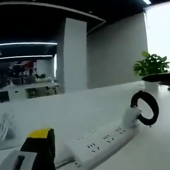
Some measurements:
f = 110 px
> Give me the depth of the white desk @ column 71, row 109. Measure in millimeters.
549 millimeters
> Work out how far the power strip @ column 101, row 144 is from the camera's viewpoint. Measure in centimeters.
20.1 centimeters
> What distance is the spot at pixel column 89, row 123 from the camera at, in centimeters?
37.5 centimeters
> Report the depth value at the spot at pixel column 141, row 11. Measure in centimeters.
194.4 centimeters
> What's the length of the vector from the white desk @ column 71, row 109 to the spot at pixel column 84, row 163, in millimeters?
397 millimeters
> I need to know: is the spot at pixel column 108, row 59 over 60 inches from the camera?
yes
